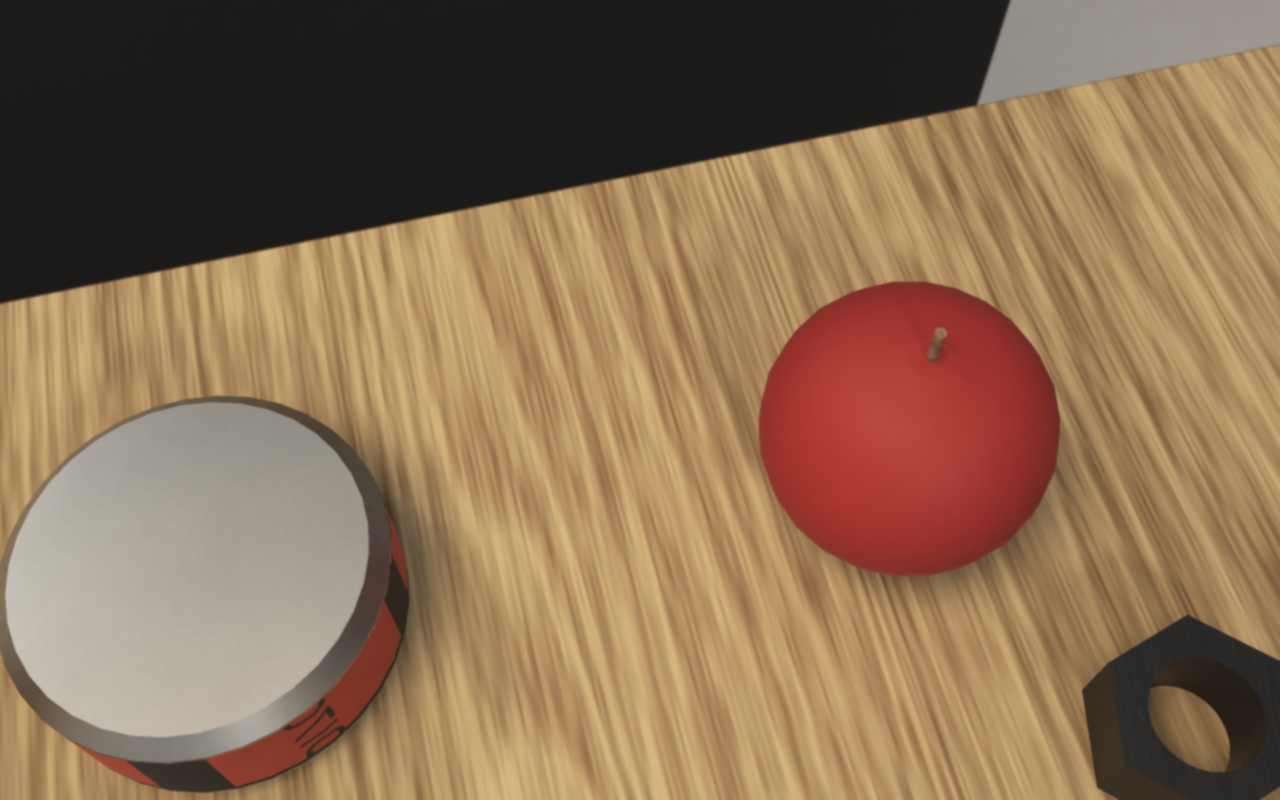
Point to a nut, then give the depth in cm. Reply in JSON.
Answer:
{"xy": [1205, 675], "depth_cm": 29.8}

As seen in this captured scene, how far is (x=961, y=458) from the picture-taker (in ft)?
0.898

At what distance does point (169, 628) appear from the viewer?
0.279 m

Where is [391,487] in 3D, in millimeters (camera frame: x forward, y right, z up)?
(333, -62, -22)

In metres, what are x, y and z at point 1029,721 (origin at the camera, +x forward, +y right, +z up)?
(0.304, 0.089, -0.073)

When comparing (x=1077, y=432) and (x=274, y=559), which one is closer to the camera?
(x=274, y=559)

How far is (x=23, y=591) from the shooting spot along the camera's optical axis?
0.283 meters

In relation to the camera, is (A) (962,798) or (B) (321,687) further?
(A) (962,798)

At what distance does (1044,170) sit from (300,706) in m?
0.250

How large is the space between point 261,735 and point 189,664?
0.021m

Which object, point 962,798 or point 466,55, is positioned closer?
point 962,798

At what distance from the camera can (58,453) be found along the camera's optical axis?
0.338 metres

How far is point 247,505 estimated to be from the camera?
29.3 centimetres

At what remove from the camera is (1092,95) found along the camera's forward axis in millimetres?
395

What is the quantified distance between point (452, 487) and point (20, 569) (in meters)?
0.099

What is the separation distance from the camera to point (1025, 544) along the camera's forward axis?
12.81 inches

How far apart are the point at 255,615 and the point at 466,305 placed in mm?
112

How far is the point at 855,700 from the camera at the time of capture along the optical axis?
307 mm
